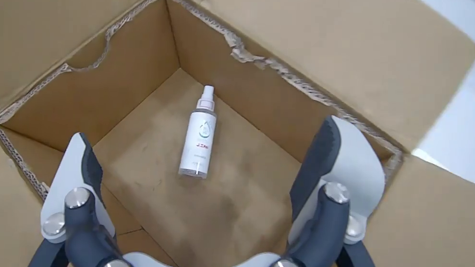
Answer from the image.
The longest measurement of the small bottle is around 0.13 m.
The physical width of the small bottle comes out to 0.04 m.
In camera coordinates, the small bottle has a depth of 0.31 m.
